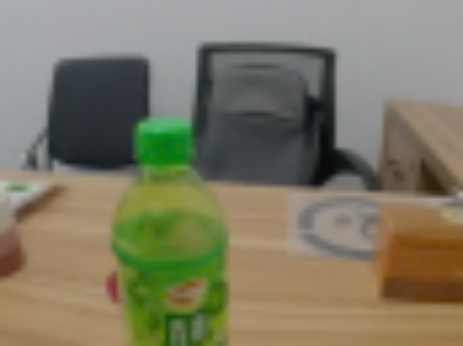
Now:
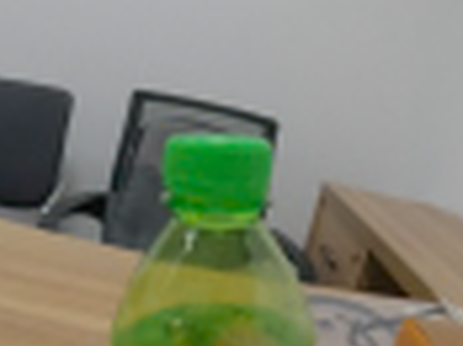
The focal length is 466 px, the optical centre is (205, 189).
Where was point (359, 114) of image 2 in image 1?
[415, 30]
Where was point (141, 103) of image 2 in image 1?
[208, 56]
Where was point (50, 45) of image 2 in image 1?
[118, 19]
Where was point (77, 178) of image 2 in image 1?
hidden
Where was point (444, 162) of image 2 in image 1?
out of view
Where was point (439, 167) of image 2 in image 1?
out of view
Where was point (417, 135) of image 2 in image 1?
out of view
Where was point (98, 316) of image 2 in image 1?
hidden
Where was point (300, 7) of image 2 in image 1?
out of view
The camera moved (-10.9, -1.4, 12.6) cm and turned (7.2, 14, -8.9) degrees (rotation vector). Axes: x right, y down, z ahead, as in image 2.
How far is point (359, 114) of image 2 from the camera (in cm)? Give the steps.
Match in image 1: (415, 30)
Lens distortion: too large to triangulate
Estimated depth ≈ 156.2 cm
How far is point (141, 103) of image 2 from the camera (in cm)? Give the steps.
Match in image 1: (208, 56)
Lens distortion: small
Corrected for the turn = (208, 56) rotated by (-7.2, -14, 8.9) degrees = (110, 108)
Parallax in x = 110 − 141 = -31 px
Pixels from centre = 110 − 205 = -95 px
Depth = (focal length × move right − pixels from centre × move ahead) / parallax = (466 × (-10.9) − (-95) × 12.6) / (-31) = (-5079.4 − (-1197)) / (-31) = -3882.4 / (-31) = 125.2 cm
